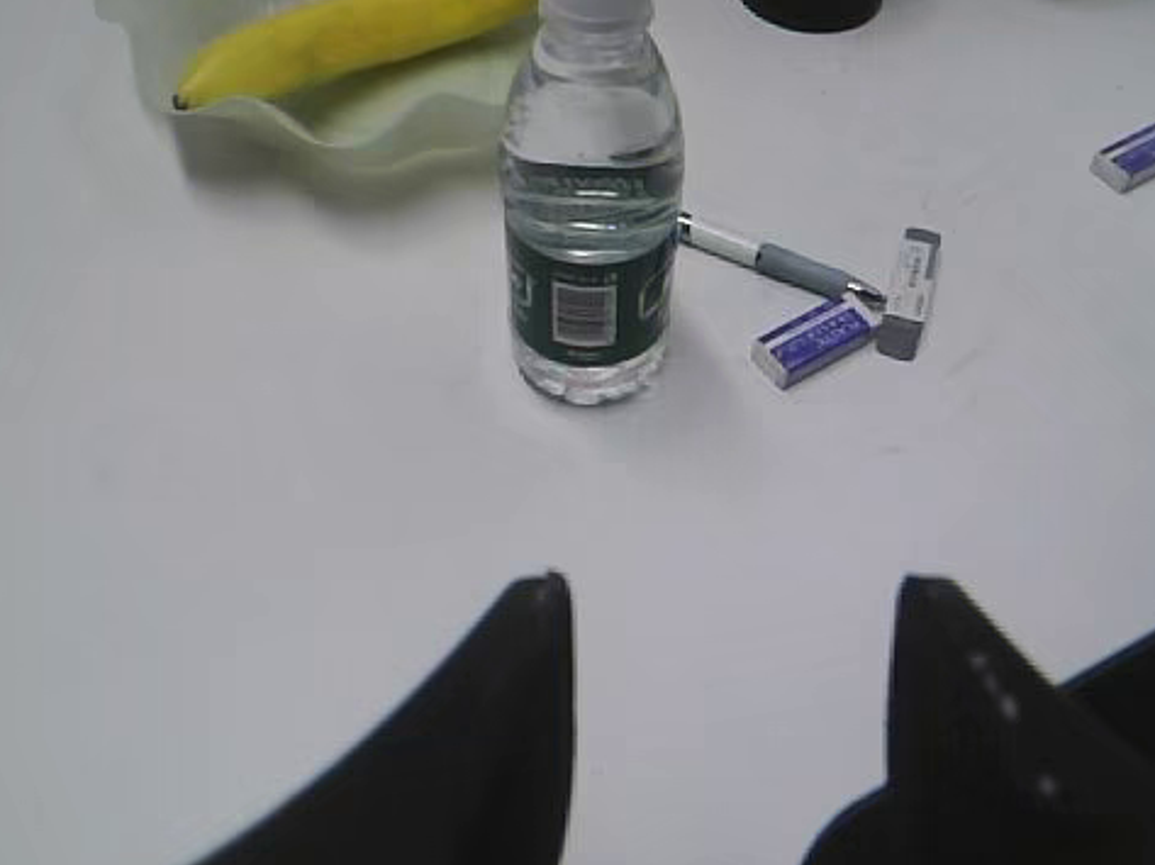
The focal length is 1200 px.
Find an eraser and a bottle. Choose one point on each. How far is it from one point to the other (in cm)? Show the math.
Eraser: at (827, 335), depth ~ 45.9 cm
Bottle: at (593, 127), depth ~ 35.0 cm
Difference in the image plane ~ 10.0 cm
Depth difference = 45.9 - 35.0 = 10.9 cm
Distance = sqrt(difference in the image plane**2 + depth difference**2) = sqrt(10.0**2 + 10.9**2) = 14.8 cm
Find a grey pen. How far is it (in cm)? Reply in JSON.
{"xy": [771, 261], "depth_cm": 48.5}
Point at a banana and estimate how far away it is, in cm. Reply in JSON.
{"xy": [317, 42], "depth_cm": 50.1}
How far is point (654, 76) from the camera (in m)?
0.35
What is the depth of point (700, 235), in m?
0.49
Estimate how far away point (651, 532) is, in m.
0.41
